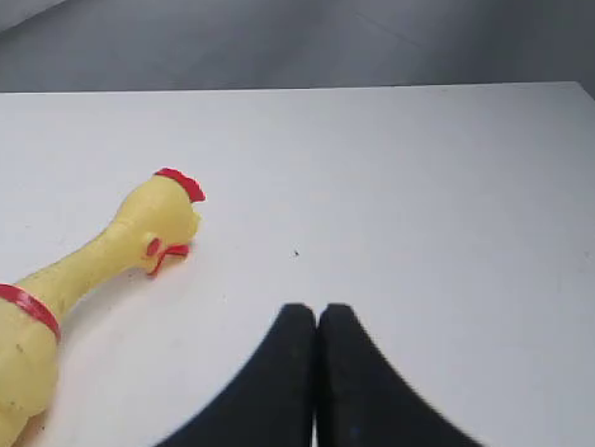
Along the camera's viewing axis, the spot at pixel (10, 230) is 0.469 meters out.
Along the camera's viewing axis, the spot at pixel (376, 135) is 0.581 meters out.
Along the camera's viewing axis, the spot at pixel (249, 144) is 0.573 meters out.
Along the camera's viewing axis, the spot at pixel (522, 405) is 0.328 meters out.
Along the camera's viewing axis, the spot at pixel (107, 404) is 0.335 meters out.
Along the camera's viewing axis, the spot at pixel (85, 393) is 0.342 meters out.
